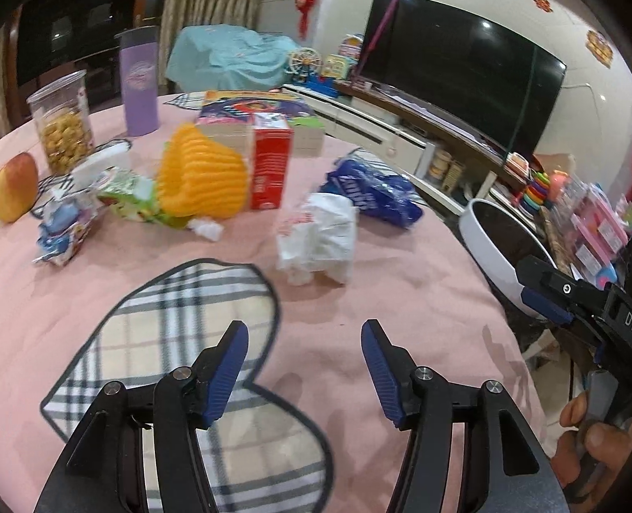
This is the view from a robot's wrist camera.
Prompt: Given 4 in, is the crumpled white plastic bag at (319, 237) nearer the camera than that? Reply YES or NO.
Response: NO

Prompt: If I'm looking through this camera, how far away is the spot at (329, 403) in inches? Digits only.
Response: 5.2

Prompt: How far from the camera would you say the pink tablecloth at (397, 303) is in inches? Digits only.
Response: 7.7

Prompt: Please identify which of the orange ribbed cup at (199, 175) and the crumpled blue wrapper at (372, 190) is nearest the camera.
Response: orange ribbed cup

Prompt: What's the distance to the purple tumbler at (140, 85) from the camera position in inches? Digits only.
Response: 10.1

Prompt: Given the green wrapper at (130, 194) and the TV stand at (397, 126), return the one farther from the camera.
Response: TV stand

